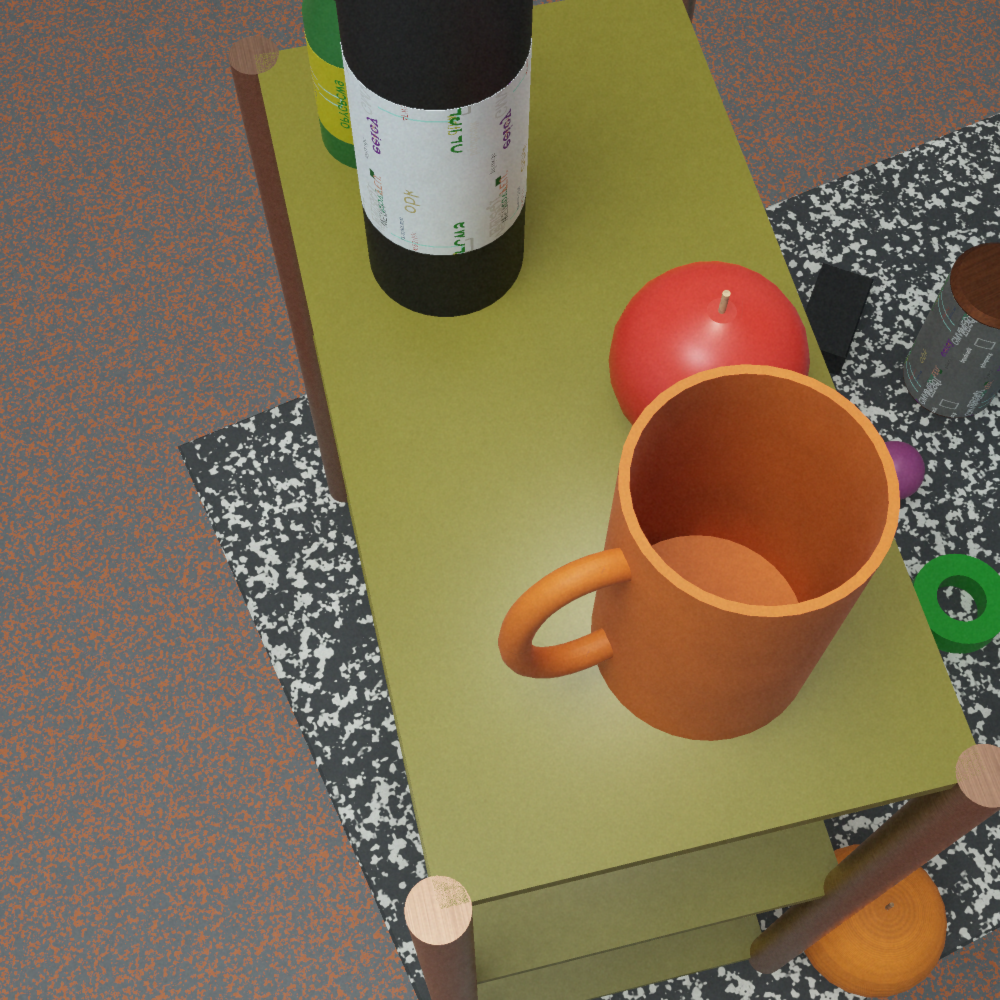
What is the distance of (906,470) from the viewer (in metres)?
0.929

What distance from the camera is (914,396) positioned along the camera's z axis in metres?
0.989

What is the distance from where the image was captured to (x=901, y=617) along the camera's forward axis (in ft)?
1.590

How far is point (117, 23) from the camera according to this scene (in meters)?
2.259

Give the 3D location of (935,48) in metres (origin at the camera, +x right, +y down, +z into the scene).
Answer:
(0.692, -0.717, 2.248)

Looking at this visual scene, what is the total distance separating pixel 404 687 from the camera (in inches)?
18.60

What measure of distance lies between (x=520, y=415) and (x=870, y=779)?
176 millimetres

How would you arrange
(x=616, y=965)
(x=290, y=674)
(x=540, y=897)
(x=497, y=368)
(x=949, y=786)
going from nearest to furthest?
1. (x=949, y=786)
2. (x=497, y=368)
3. (x=540, y=897)
4. (x=616, y=965)
5. (x=290, y=674)

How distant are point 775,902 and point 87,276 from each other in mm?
1663

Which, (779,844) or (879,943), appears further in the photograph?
(879,943)

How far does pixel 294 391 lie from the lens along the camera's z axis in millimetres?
1969

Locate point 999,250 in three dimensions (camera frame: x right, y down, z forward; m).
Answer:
(0.319, -0.159, 0.903)

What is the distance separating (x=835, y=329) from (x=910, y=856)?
0.530 meters

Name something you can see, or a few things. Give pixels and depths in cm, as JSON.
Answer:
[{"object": "can", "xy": [960, 339], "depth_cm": 90.9}, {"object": "block", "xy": [836, 312], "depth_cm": 99.6}]

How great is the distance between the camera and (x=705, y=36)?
2.256 m

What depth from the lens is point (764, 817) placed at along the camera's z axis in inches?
17.89

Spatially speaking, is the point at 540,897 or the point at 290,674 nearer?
the point at 540,897

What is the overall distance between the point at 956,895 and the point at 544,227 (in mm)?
520
